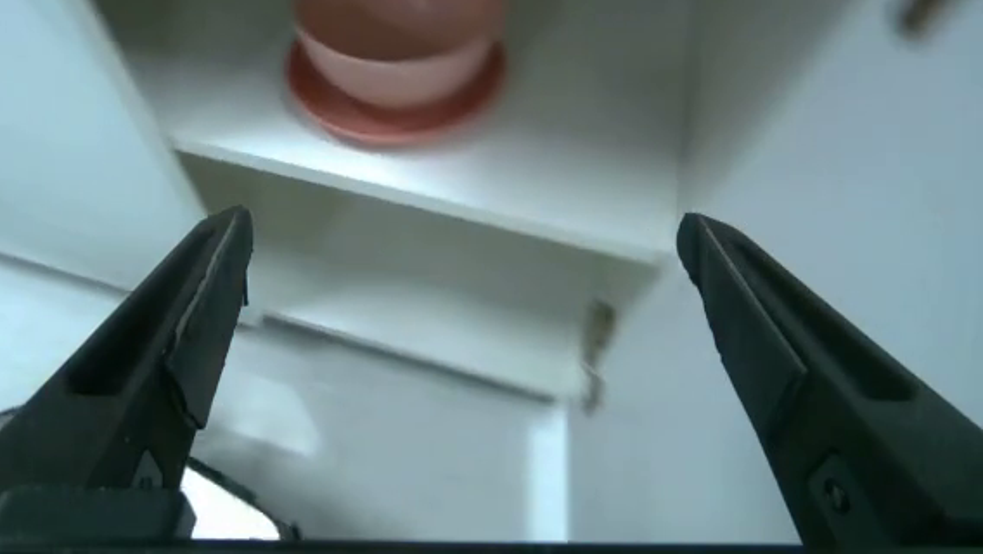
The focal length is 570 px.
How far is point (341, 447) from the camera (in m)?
0.695
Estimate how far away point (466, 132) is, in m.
0.432
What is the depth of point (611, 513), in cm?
41.1
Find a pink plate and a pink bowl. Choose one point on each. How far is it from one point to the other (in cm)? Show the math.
Pink plate: pixel (366, 123), depth ≈ 41.1 cm
Pink bowl: pixel (400, 2), depth ≈ 44.6 cm
Difference in the image plane ≈ 10.6 cm
Depth difference = 44.6 - 41.1 = 3.5 cm
Distance = sqrt(difference in the image plane^2 + depth difference^2) = sqrt(10.6^2 + 3.5^2) = 11.2 cm
